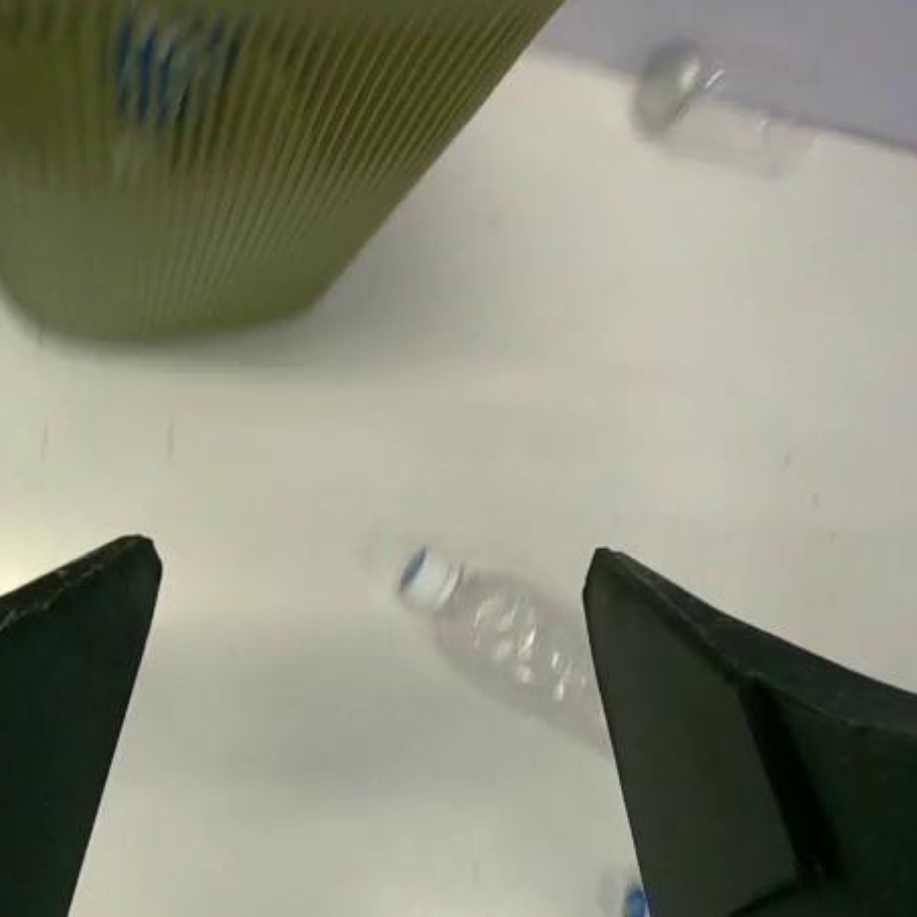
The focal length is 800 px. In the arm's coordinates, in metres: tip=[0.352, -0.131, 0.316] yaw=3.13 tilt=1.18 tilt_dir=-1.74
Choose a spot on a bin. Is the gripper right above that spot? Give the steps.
Bin: pixel (173, 152)
Spot straight below the gripper: (190, 642)
Error right in the image ~ -0.040 m
Error up in the image ~ 0.137 m
Image right, in the arm's axes = (cos(yaw), sin(yaw)) = (cos(3.13), sin(3.13)) = (-1.000, 0.012)
Image up, in the arm's axes = (-sin(yaw), cos(yaw)) = (-0.012, -1.000)
Move = error right * image right + error up * image up = -0.040 * (-1.000, 0.012) + 0.137 * (-0.012, -1.000) = (0.038, -0.137) m
Target = tip + move = (0.352, -0.131) + (0.038, -0.137) = (0.390, -0.268) m
Distance to move = sqrt(0.038**2 + (-0.137)**2) = 0.142 m
Lined up (within 0.02 m)? 0.142 >= 0.02, so no
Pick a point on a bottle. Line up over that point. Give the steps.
Bottle: pixel (515, 642)
Spot straight below the gripper: (190, 642)
Error right in the image ~ 0.189 m
Error up in the image ~ 0.005 m
Image right, in the arm's axes = (cos(yaw), sin(yaw)) = (cos(3.13), sin(3.13)) = (-1.000, 0.012)
Image up, in the arm's axes = (-sin(yaw), cos(yaw)) = (-0.012, -1.000)
Move = error right * image right + error up * image up = 0.189 * (-1.000, 0.012) + 0.005 * (-0.012, -1.000) = (-0.189, -0.003) m
Target = tip + move = (0.352, -0.131) + (-0.189, -0.003) = (0.163, -0.134) m
Distance to move = sqrt((-0.189)**2 + (-0.003)**2) = 0.189 m
Lined up before moving (within 0.02 m)? 0.189 >= 0.02, so no
